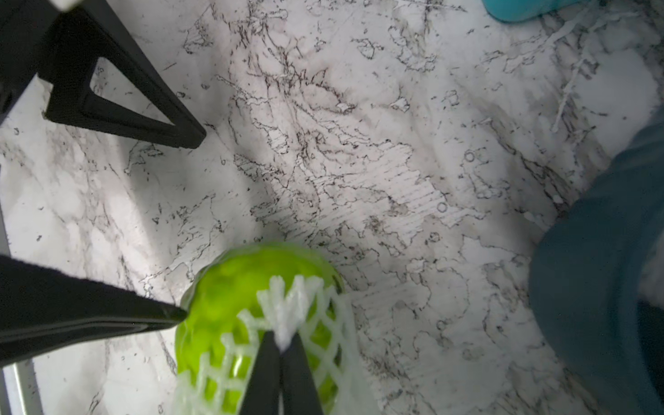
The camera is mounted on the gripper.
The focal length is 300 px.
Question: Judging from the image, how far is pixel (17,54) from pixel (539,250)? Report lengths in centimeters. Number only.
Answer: 23.7

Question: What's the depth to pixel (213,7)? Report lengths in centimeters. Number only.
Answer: 18.0

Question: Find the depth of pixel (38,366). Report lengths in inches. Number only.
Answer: 6.4

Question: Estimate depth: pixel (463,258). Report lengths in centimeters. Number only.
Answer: 18.2

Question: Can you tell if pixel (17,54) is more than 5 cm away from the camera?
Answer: Yep

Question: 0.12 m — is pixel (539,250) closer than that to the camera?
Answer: Nope

